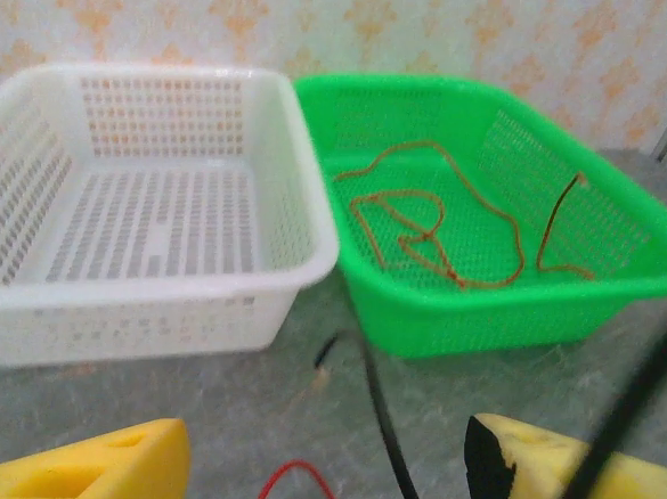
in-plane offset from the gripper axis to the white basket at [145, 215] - Left: 17.5 centimeters, down: 6.7 centimeters.
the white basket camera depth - 43.7 centimeters.
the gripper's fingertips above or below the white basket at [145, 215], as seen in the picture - Below.
